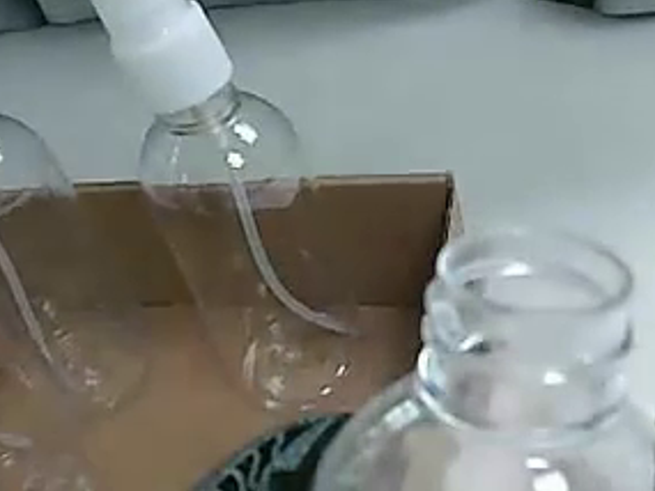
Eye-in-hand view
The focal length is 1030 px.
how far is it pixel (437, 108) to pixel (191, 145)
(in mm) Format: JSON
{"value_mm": 195}

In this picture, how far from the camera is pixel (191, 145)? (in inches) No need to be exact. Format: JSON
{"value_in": 11}

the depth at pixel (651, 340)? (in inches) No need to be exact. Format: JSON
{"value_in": 13}

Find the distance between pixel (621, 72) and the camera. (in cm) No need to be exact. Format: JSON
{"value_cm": 45}

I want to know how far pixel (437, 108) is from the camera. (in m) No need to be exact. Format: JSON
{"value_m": 0.46}

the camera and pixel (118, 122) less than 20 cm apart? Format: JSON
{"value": false}

